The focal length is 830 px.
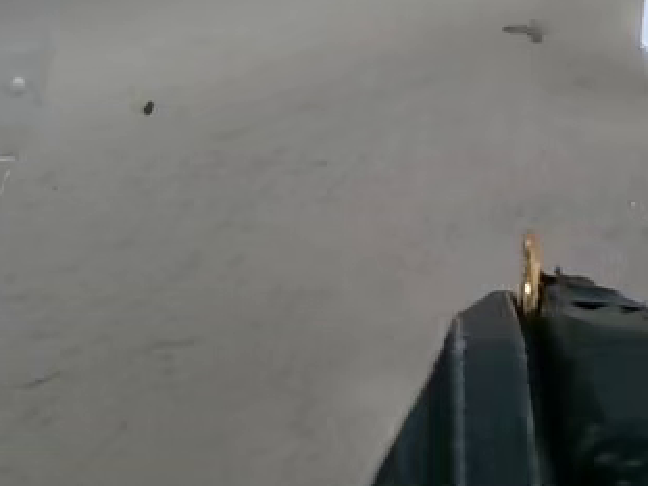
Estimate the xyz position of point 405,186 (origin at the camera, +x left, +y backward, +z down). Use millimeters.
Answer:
(-15, -152, -10)

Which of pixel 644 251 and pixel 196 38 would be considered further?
pixel 196 38

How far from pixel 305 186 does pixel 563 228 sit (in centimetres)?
5.0

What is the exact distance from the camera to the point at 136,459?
132 millimetres

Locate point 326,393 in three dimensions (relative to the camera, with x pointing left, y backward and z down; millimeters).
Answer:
(-1, -130, 24)

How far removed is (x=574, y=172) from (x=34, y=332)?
10.1cm

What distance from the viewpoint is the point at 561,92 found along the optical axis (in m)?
0.157

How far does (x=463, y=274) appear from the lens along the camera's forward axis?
0.137 m

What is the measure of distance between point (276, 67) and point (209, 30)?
0.024 meters

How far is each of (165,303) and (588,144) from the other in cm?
8.2

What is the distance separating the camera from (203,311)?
147mm

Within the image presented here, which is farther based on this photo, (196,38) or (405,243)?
(196,38)

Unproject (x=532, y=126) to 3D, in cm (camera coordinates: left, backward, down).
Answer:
(-4.0, -15.4, -2.2)

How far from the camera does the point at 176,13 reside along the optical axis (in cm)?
20.2

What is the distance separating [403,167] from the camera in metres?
0.156

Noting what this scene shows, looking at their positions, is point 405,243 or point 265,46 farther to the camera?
point 265,46

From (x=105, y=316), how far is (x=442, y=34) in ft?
0.292

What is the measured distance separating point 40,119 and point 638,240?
5.16 inches

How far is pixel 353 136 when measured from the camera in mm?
164

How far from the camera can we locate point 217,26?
19.6 centimetres

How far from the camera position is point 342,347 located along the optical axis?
13.4 cm
